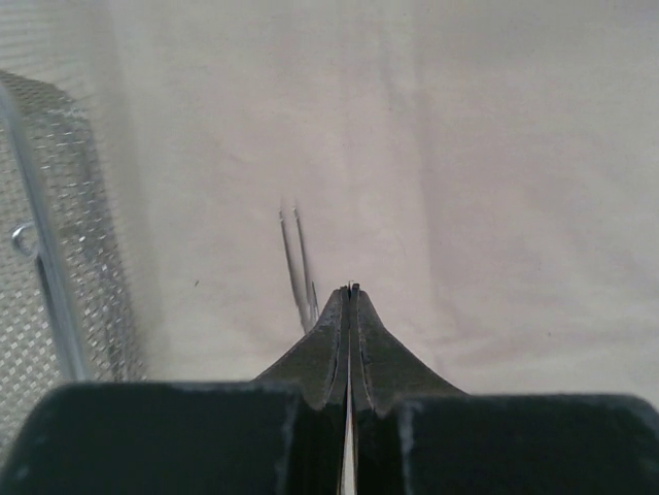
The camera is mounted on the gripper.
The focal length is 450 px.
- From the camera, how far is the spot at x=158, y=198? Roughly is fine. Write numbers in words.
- Twenty-five centimetres
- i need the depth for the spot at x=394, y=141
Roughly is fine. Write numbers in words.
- Twenty-four centimetres
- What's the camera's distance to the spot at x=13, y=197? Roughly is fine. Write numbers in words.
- Twenty-five centimetres
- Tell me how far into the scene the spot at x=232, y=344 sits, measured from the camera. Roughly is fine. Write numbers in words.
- Twenty-seven centimetres
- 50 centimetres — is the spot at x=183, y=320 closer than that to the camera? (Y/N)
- Y
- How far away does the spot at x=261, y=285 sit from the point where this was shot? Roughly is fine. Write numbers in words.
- Twenty-six centimetres
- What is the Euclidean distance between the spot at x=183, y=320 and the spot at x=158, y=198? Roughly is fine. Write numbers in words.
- Seven centimetres
